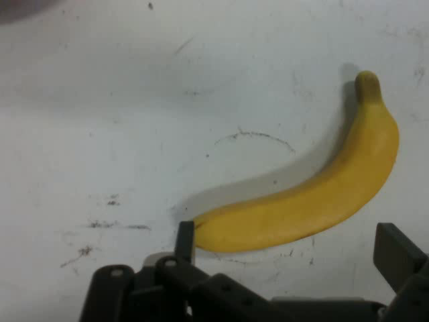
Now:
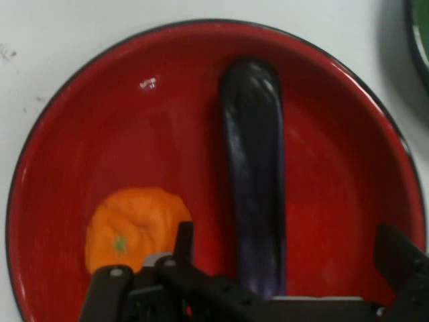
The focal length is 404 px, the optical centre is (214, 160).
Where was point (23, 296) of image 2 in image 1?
out of view
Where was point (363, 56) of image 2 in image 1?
out of view
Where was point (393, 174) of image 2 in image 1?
out of view
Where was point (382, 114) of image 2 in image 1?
out of view
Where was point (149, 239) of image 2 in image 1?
out of view
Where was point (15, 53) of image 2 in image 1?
out of view
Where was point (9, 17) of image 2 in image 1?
out of view
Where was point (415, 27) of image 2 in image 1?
out of view
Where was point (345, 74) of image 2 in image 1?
out of view
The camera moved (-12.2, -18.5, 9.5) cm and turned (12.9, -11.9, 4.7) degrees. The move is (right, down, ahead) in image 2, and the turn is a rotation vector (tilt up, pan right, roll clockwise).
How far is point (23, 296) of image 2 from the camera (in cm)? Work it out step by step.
Match in image 1: out of view, so can't triangulate
Depth: about 25.3 cm
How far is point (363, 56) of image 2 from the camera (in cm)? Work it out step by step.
Match in image 1: out of view, so can't triangulate
Depth: about 27.7 cm
